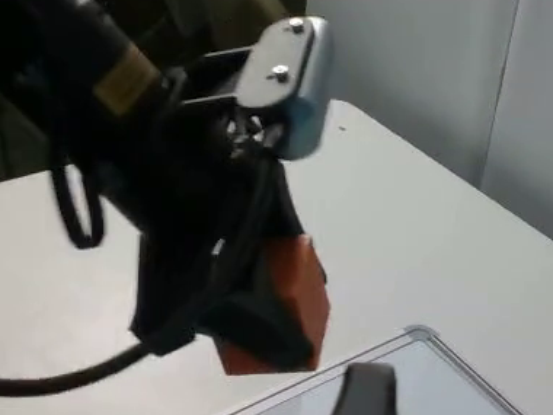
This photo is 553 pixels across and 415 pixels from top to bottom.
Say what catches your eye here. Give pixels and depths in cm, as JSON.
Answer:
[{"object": "orange-red cube", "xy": [306, 290], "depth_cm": 43.4}]

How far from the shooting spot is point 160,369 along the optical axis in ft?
2.471

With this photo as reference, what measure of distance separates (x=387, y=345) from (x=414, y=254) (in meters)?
0.153

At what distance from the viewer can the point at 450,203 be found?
1000 millimetres

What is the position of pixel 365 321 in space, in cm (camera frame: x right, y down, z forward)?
(8.3, 10.5, 81.8)

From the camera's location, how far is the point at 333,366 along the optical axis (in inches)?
30.12

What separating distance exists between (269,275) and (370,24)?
0.840 m

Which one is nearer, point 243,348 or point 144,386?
point 243,348

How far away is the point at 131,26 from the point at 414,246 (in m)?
1.954

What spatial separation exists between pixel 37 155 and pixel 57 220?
1.625 m

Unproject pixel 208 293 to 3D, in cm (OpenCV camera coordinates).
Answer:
(-2.8, 3.5, 37.0)

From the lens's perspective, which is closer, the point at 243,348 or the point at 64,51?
the point at 64,51

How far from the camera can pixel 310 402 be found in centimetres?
72.6

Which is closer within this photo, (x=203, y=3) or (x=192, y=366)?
(x=192, y=366)

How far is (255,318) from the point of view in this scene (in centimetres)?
40.6

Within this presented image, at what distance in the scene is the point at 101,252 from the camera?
88.3 centimetres

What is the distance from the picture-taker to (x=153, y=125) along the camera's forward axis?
1.224 ft

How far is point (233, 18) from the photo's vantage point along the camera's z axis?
2149 mm
